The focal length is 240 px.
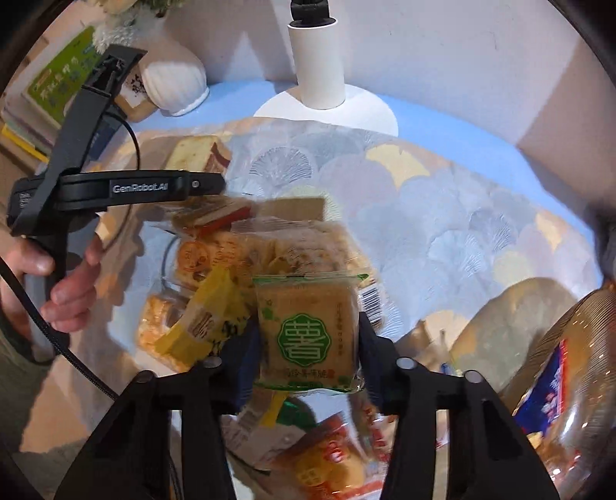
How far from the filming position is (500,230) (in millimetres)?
159

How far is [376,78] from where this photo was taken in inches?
8.66

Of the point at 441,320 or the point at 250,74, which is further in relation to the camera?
the point at 250,74

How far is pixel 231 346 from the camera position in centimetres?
8.7

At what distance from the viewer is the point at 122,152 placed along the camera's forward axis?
27.4 cm

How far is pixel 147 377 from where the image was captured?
6.4 cm

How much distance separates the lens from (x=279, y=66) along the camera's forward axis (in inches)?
9.82

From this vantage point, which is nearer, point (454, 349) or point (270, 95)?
point (454, 349)

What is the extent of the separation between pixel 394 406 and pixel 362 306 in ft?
0.237

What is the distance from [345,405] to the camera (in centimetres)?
14.5

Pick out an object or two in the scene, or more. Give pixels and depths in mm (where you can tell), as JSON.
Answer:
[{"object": "amber glass plate", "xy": [573, 346]}, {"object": "green-label cracker packet", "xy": [308, 330], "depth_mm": 96}, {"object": "blue packet", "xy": [546, 388]}]

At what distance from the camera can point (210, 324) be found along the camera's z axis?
0.118m

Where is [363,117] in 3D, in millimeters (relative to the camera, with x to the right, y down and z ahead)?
(60, -145, 210)

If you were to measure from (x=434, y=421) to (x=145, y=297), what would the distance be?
241 millimetres

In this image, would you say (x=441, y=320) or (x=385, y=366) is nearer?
(x=385, y=366)

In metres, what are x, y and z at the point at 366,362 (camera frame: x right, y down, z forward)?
(0.024, 0.042, 0.086)

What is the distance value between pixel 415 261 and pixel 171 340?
17.4cm

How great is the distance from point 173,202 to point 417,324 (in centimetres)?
22.0
